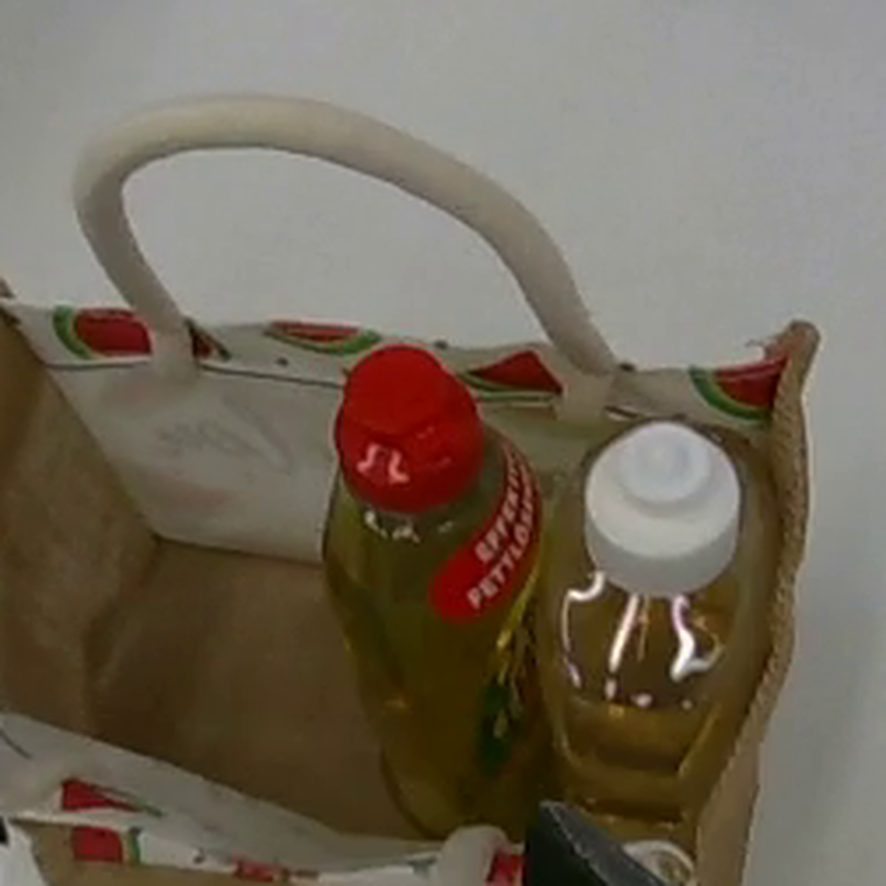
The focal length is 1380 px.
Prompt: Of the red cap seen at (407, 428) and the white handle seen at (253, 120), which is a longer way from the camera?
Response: red cap

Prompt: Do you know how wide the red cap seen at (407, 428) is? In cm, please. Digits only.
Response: 2.9

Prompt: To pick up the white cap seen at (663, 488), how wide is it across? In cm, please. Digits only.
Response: 3.0

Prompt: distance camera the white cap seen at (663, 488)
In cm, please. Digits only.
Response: 26.8

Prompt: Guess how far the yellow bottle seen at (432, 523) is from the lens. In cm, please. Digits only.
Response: 28.7

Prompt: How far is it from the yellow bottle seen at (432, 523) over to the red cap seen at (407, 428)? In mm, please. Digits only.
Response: 26

